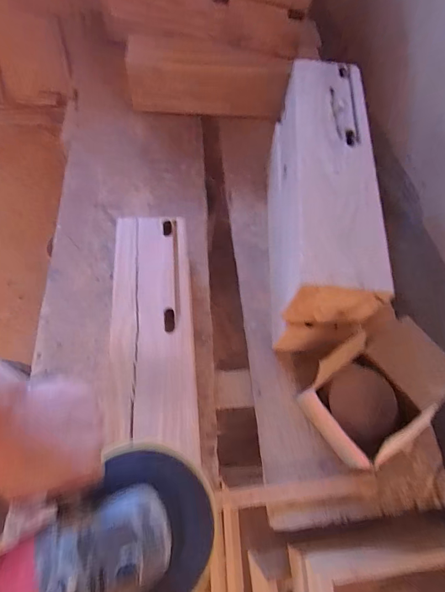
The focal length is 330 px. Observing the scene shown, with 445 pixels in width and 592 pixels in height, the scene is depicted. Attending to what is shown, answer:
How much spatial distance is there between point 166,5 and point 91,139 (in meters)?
0.347

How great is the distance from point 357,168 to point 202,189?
1.214ft

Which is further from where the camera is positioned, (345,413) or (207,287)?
(207,287)

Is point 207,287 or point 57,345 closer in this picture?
point 57,345

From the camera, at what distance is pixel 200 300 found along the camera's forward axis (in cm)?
63.5

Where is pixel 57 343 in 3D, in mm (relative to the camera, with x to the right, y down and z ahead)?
(-289, 84, 575)

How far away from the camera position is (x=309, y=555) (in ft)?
1.614

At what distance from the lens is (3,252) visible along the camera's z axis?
1.418 m

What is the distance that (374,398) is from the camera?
0.476 m

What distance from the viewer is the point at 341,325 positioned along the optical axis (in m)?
0.475

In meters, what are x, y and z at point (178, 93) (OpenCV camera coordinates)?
(-0.110, -0.508, 0.822)

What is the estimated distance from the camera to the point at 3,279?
4.470 feet

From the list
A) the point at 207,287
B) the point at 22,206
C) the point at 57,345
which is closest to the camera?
the point at 57,345

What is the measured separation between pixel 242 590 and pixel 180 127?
1.085 meters

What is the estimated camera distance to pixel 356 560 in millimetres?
473

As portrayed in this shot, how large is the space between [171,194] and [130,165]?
0.131 metres

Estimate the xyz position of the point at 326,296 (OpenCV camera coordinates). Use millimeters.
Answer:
(132, 0, 415)

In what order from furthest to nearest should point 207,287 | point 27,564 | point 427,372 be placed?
point 207,287 > point 427,372 > point 27,564

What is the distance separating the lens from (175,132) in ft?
2.758

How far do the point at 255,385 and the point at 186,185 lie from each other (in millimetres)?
469

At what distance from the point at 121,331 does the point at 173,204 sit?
0.362 meters

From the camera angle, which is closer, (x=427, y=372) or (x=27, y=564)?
(x=27, y=564)

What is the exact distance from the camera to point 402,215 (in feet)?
2.599
